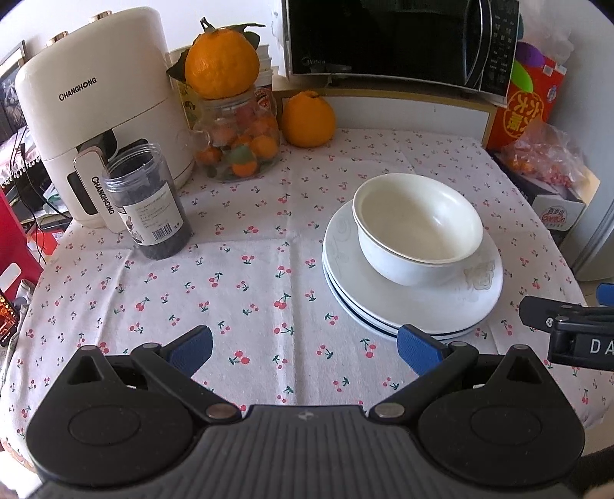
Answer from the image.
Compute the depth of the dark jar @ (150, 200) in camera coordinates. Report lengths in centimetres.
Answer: Somewhere near 25.2 centimetres.
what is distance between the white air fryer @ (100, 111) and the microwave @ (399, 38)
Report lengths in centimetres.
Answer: roughly 47.3 centimetres
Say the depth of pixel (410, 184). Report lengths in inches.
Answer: Estimated at 10.1 inches.
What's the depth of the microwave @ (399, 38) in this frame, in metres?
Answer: The depth is 0.363 metres.
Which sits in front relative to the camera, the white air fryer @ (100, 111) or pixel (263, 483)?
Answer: Pixel (263, 483) is closer.
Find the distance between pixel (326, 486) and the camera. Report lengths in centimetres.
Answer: The camera is 3.8 centimetres from pixel (326, 486).
